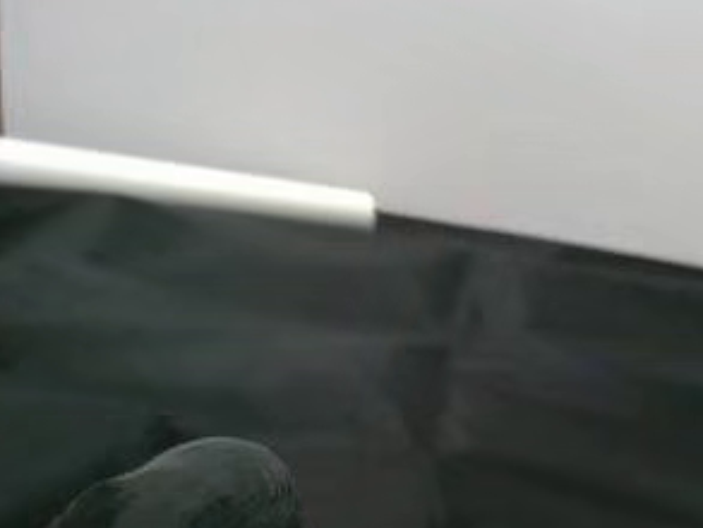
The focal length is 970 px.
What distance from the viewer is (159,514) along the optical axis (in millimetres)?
78

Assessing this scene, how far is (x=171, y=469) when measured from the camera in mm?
87

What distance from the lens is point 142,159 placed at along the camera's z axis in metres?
0.627

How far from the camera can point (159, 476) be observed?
0.085 meters
